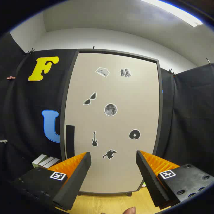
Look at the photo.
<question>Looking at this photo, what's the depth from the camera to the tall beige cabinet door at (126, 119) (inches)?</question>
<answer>Its depth is about 13.7 in.</answer>
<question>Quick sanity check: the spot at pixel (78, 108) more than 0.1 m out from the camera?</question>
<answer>Yes.</answer>
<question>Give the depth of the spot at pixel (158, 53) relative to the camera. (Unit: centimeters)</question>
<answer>The camera is 144.2 cm from the spot at pixel (158, 53).</answer>
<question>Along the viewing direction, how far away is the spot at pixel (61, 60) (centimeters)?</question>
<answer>Looks like 89.4 cm.</answer>
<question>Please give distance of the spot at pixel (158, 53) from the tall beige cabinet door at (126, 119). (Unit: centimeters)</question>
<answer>Straight line: 190.5 cm.</answer>
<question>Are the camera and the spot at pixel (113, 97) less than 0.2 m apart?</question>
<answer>No.</answer>
